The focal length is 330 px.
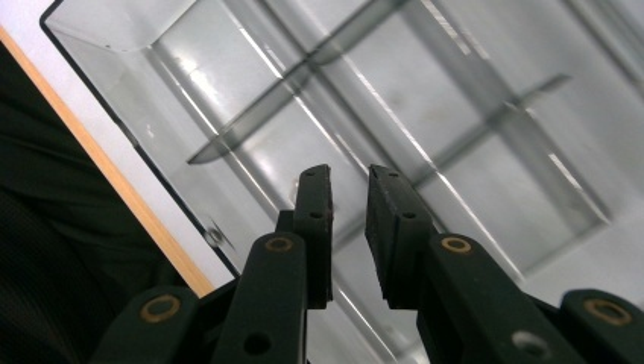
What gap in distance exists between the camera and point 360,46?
0.13 m

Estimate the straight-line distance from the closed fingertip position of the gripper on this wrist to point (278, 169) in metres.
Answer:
0.04

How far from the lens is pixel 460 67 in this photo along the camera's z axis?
0.419 ft

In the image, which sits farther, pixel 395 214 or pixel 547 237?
pixel 547 237

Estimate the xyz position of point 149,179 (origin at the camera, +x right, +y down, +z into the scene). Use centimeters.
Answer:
(-7.9, -0.1, 15.1)

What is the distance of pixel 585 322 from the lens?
0.05 metres

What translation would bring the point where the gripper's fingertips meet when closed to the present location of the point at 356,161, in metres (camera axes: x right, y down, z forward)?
(0.006, -0.015, 0.024)

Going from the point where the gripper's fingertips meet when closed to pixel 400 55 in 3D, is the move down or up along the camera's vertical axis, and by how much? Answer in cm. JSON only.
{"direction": "up", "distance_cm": 5.7}

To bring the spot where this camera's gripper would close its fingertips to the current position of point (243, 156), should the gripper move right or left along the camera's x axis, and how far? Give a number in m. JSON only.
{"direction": "left", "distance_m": 0.042}

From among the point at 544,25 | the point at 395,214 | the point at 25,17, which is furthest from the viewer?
the point at 25,17

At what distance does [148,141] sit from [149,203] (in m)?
0.04

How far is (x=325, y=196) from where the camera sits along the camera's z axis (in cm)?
8.3

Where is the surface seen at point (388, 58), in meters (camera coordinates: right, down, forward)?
(0.026, -0.049, 0.131)

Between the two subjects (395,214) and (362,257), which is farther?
(362,257)

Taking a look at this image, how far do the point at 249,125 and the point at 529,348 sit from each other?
0.398 feet

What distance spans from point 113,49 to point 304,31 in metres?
0.09

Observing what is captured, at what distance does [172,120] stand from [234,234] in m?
0.06

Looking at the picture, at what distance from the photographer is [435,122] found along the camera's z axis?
0.13m

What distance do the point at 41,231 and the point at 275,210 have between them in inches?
7.11

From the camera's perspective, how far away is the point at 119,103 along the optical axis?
127 millimetres

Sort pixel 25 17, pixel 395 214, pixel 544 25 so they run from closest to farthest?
1. pixel 395 214
2. pixel 544 25
3. pixel 25 17

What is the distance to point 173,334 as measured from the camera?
49 mm

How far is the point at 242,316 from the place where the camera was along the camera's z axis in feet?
0.17

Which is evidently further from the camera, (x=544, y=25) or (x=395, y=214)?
(x=544, y=25)

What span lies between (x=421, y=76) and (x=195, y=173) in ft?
0.33

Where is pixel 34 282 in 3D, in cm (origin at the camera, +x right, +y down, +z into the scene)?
(-17.6, 6.2, 20.1)

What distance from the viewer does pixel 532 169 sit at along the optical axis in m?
0.13
